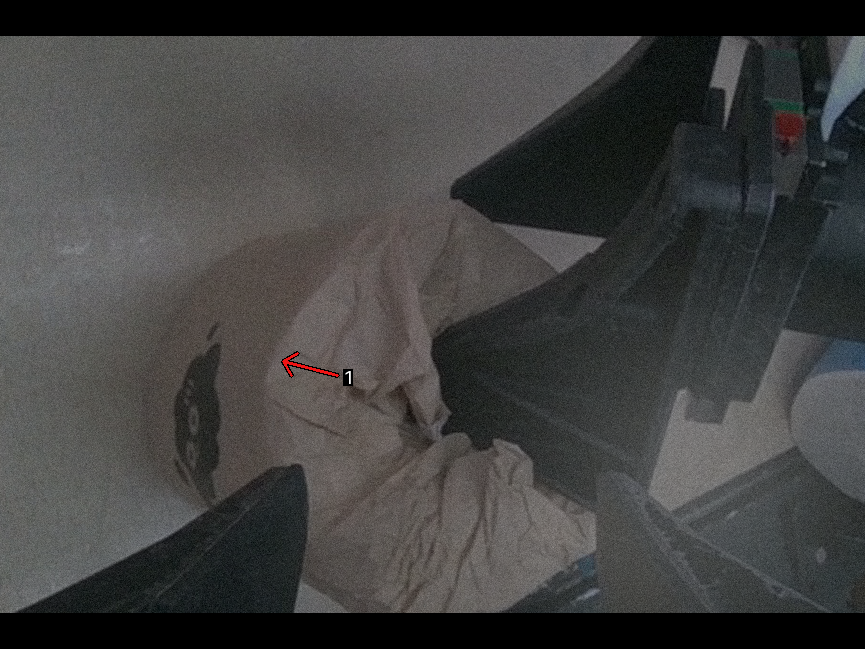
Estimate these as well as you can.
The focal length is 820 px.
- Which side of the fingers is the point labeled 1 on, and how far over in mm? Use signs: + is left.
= 38
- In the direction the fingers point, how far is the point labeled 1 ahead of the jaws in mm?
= 36
